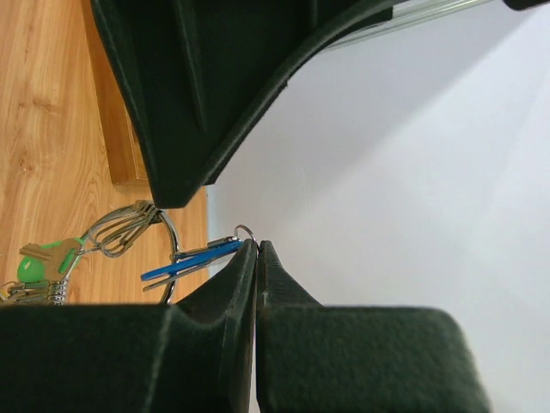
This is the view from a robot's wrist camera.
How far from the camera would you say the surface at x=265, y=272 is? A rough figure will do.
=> About 0.10 m from the camera.
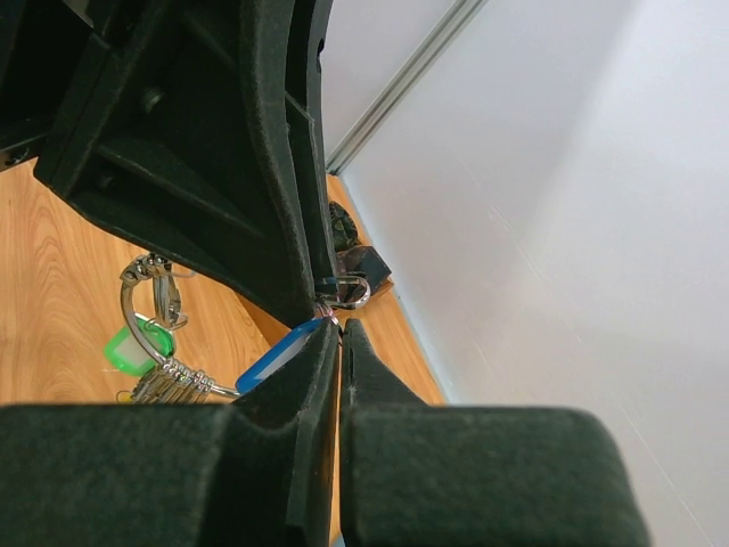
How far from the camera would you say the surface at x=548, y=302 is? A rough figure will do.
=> About 0.67 m from the camera.
